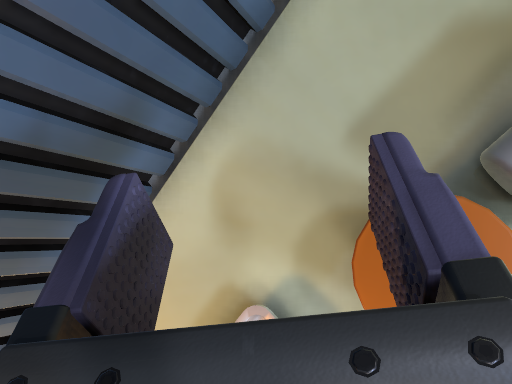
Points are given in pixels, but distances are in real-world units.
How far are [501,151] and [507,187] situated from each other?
0.03 meters

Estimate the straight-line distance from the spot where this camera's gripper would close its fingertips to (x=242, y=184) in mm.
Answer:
199

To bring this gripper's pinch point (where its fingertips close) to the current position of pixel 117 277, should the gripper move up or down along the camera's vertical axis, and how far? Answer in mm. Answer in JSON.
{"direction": "down", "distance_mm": 22}

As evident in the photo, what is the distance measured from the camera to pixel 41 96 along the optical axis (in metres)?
0.25

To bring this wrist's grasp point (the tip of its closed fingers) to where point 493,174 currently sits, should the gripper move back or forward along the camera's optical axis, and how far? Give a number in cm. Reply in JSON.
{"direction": "forward", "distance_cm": 9.6}

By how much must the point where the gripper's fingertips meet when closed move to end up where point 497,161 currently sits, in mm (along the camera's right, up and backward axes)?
(133, 18, -74)

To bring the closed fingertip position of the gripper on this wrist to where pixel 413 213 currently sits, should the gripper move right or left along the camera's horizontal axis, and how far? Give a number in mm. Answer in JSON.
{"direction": "right", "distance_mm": 36}

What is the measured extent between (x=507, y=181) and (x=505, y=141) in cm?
2.4

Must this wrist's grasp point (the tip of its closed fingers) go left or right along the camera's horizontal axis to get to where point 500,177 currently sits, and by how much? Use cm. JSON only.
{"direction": "right", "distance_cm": 14.4}

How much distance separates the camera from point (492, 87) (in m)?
0.25

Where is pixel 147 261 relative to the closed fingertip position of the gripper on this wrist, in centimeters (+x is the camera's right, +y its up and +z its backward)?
(-3.7, -2.1, 0.9)

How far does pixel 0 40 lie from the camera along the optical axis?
201 mm

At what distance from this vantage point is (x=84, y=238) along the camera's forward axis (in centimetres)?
10.2

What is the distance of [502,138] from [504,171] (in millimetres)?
22

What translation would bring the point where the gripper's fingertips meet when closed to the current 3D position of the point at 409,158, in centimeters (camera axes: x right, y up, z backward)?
(4.1, 1.1, 3.0)

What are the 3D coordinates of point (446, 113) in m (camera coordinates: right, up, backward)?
(0.135, 0.055, -0.262)

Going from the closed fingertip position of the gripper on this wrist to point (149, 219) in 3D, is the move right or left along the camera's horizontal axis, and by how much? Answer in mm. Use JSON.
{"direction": "left", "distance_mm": 38}

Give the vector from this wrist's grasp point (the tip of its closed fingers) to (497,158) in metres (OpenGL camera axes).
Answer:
(0.133, 0.020, -0.074)

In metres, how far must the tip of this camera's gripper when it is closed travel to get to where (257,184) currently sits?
0.19

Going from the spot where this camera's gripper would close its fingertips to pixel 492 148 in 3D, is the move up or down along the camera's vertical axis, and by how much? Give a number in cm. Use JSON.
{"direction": "up", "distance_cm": 2.7}
